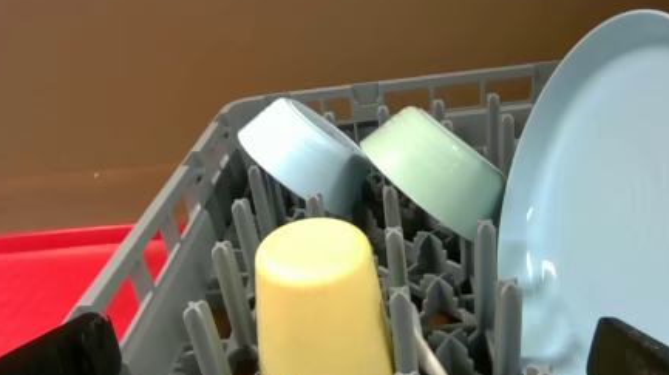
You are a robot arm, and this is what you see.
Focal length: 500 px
The distance from the camera to pixel <623, 312> comes out to 24 centimeters.
The vector from pixel <23, 176> to pixel <340, 142> has a length of 51 centimeters.
Given pixel <601, 30> and pixel <23, 176>, the farther one from the lens is pixel <23, 176>.
The camera sees pixel <404, 67> at a depth of 58 centimeters.
